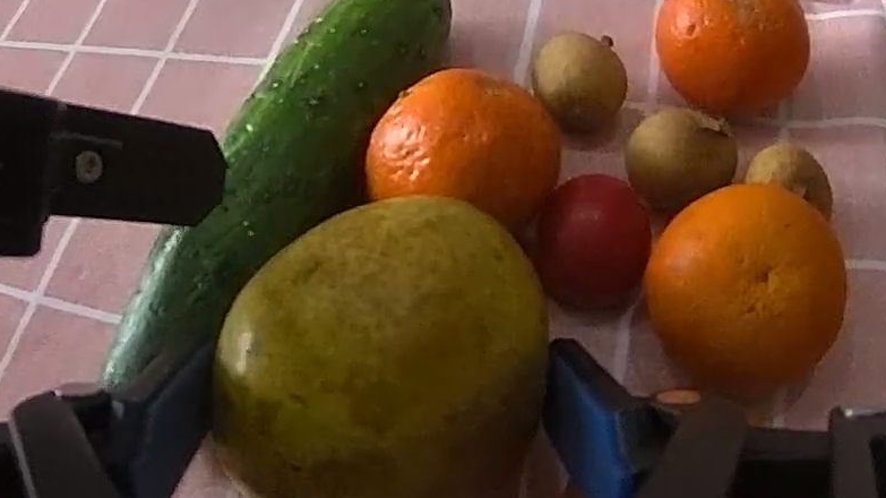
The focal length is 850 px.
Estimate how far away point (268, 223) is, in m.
0.19
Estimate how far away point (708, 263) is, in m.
0.16
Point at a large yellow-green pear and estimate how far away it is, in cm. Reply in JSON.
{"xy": [380, 375], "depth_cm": 12.4}
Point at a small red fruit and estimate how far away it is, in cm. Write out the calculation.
Position in the image: (593, 240)
Edges: (575, 312), (609, 175)
Span in the image = sqrt((609 - 575)^2 + (312 - 175)^2) = 141 px
Real span: about 3.3 cm
Depth = focal length * real span / span in the image = 850 * 3.3 / 141 = 19.9 cm
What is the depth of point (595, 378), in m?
0.12
